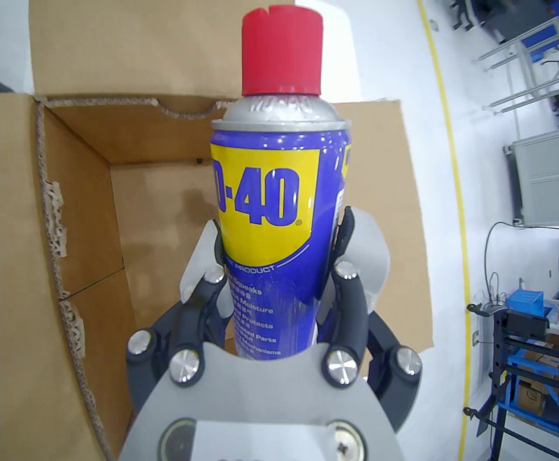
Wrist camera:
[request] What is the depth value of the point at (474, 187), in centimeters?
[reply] 180.2 cm
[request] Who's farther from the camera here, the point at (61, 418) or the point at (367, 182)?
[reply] The point at (367, 182)
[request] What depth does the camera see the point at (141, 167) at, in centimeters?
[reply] 29.1 cm
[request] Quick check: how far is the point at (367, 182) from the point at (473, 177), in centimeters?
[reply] 239.8 cm
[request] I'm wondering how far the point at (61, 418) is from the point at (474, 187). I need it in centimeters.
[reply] 266.3 cm
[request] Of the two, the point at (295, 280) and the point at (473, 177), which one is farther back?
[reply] The point at (473, 177)
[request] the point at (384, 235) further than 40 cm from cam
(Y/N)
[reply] N
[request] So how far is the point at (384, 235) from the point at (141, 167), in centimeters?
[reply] 33.2 cm
